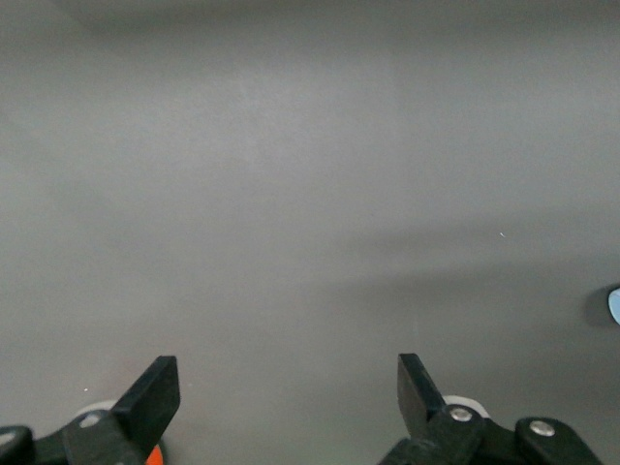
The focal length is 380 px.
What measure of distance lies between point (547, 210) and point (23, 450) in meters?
0.61

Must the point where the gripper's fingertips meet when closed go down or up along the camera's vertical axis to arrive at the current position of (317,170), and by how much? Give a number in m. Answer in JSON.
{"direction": "up", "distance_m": 0.158}

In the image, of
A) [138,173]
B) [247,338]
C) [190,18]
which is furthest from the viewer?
[247,338]

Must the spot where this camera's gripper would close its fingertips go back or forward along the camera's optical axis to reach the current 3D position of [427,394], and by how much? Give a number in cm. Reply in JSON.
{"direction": "back", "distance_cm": 4.7}

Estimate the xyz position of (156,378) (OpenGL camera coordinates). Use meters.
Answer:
(-0.055, -0.050, -0.131)

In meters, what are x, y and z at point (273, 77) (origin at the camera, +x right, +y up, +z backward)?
(-0.055, 0.221, -0.520)

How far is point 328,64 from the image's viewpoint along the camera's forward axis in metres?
0.51

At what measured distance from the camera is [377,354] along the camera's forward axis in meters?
0.59

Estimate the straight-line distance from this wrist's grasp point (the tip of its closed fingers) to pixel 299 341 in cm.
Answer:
44.7

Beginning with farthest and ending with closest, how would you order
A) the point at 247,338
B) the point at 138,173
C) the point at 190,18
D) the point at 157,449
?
the point at 157,449
the point at 247,338
the point at 138,173
the point at 190,18

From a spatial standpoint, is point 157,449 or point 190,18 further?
point 157,449

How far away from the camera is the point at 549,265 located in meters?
0.55

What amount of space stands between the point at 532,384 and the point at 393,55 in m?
0.54

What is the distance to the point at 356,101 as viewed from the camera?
0.52 m

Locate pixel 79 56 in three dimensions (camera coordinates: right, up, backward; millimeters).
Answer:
(-331, 256, -529)

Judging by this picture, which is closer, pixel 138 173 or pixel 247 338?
pixel 138 173

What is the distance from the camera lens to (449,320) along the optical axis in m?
0.58

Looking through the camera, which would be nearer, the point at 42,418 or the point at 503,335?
the point at 503,335

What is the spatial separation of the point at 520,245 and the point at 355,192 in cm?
25.6

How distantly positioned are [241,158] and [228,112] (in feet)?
0.22

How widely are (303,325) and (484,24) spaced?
1.621 ft

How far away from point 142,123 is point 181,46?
0.397 ft

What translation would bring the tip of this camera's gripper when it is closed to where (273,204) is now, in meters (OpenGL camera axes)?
(-0.048, 0.109, -0.392)

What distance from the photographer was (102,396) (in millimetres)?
642

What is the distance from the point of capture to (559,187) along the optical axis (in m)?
0.53

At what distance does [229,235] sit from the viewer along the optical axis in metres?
0.57

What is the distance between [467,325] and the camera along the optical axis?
0.58 meters
